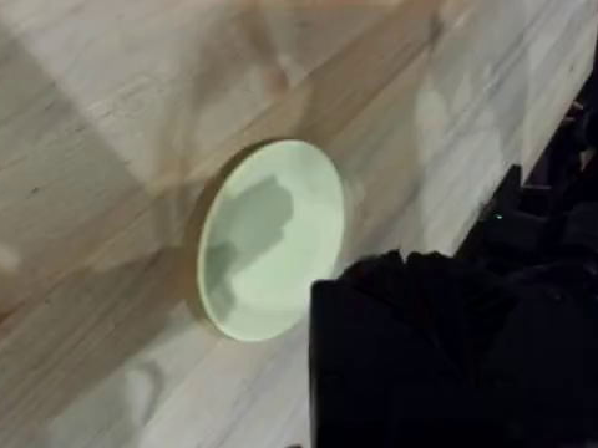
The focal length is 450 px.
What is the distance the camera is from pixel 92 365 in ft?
0.624

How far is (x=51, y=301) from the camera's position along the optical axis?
17.1cm

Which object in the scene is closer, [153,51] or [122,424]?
[153,51]

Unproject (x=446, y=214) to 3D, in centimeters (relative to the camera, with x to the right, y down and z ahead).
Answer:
(14.8, -0.9, 45.4)

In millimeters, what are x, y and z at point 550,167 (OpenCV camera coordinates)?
(814, -184, 1469)

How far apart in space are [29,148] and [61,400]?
0.101m

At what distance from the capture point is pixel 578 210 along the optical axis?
1.616 ft

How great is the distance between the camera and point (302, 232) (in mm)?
274

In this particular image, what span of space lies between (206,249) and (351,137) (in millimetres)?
130

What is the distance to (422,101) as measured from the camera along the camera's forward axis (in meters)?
0.360

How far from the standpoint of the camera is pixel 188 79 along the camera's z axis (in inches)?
7.67

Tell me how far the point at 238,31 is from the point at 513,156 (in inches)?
18.89

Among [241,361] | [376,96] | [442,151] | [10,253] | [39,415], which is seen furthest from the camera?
[442,151]

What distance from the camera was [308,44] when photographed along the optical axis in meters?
0.246

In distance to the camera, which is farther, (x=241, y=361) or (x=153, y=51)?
(x=241, y=361)

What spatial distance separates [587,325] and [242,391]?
0.636 ft

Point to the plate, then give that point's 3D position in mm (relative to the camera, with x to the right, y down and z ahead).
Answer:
(273, 237), at (-14, 7, 256)

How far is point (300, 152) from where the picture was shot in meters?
0.251
